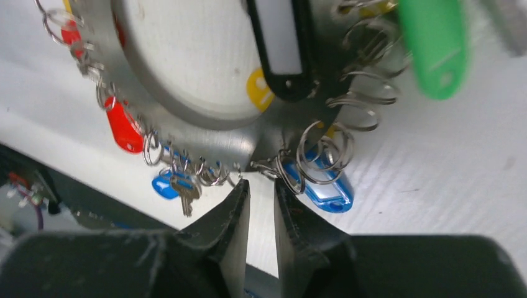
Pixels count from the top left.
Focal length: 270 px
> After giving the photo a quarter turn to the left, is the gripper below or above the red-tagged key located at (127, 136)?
Above.
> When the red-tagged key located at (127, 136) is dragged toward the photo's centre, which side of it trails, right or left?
Left.
